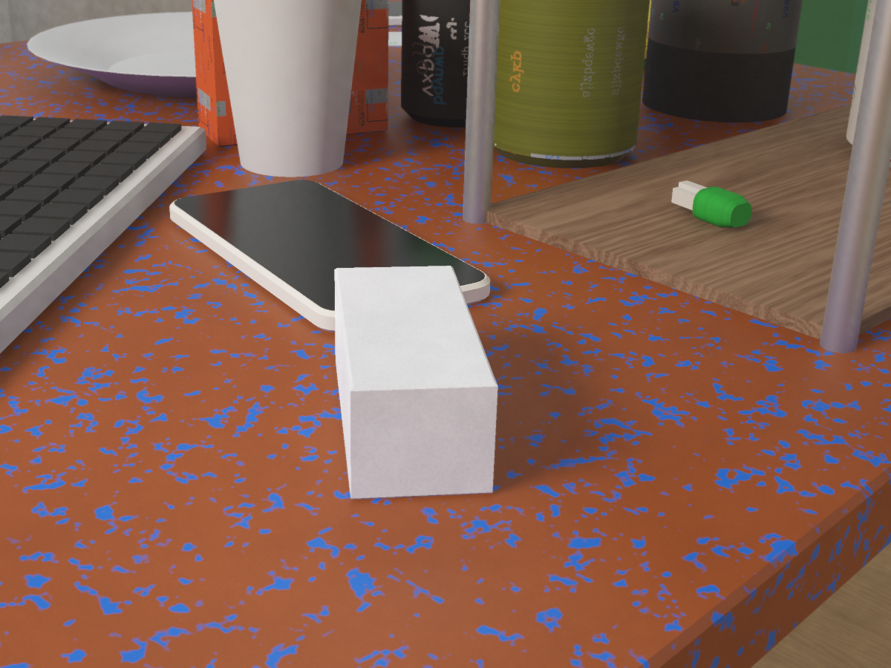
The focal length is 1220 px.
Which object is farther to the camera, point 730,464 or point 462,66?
point 462,66

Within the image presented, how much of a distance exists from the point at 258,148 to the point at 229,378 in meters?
0.226

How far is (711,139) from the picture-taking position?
676mm

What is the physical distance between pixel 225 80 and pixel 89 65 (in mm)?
191

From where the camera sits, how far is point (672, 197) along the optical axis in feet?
1.761

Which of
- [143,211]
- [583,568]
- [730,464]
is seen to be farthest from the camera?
[143,211]

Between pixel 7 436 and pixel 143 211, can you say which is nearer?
pixel 7 436

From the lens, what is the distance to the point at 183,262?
478mm

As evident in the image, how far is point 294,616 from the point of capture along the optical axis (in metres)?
0.275

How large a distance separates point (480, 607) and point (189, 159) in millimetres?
371

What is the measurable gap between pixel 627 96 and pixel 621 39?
0.097 feet

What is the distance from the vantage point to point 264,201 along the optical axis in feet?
1.722

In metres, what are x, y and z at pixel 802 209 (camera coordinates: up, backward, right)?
(0.056, -0.545, 0.160)

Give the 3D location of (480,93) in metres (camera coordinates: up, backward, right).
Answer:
(0.101, -0.508, 0.014)

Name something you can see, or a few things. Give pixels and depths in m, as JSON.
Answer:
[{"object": "box", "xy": [412, 384], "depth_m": 0.310}]

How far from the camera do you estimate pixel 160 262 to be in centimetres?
47.7

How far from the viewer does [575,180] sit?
576 millimetres

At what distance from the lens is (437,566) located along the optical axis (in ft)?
0.965
